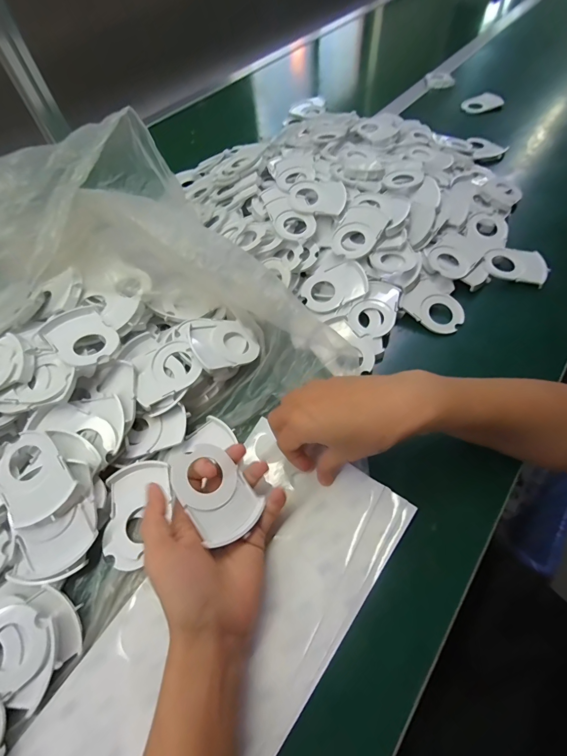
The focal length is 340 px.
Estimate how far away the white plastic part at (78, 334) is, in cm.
33.5
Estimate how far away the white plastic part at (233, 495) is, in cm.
27.0
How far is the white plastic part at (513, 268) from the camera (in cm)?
44.6
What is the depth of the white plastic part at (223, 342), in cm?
36.5
